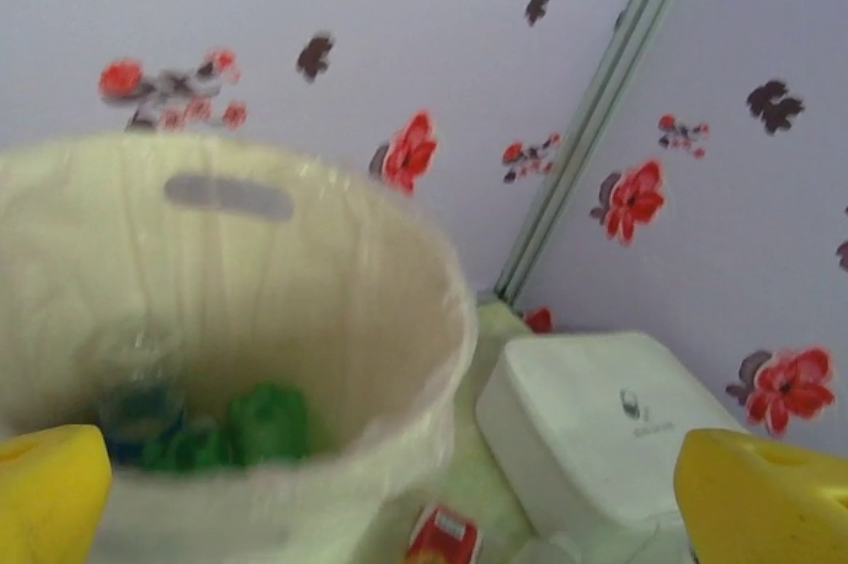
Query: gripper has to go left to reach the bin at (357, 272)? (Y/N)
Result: Y
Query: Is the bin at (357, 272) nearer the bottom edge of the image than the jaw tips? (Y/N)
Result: N
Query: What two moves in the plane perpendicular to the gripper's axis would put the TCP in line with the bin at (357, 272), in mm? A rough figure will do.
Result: left 25mm / down 137mm
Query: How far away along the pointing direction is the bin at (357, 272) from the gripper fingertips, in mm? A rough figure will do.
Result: 263mm
